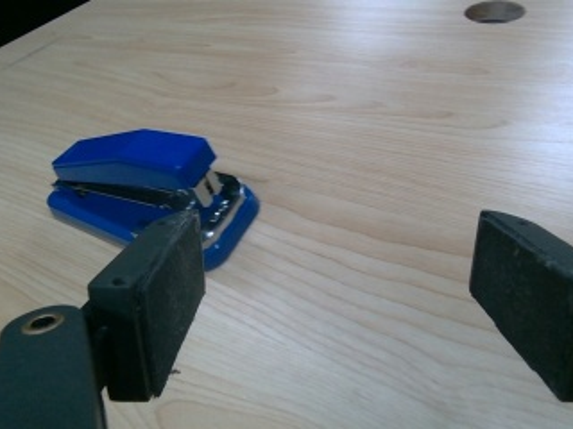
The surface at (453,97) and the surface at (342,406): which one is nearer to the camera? I'd say the surface at (342,406).
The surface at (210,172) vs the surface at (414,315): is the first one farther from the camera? yes
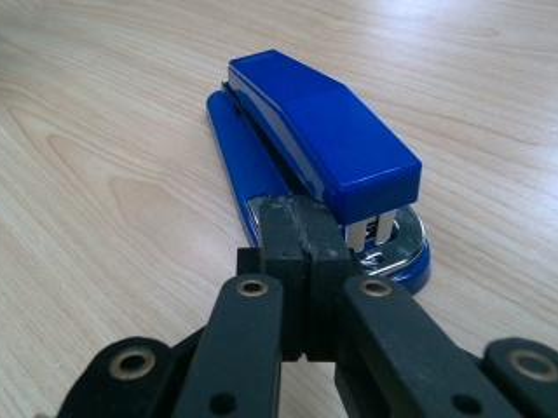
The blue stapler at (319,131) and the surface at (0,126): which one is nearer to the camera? I'd say the blue stapler at (319,131).
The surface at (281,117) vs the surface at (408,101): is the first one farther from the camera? no
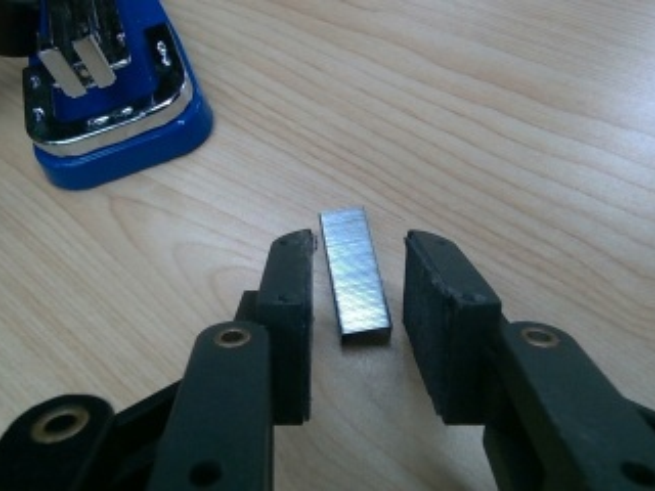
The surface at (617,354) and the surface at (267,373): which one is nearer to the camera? I'd say the surface at (267,373).
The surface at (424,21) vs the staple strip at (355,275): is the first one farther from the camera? yes
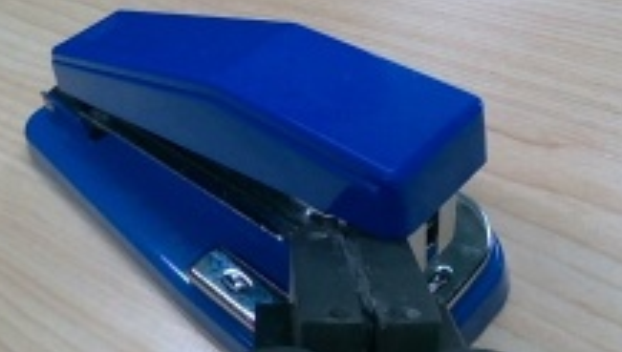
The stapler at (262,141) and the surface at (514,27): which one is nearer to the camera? I'd say the stapler at (262,141).
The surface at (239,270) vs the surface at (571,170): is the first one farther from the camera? no
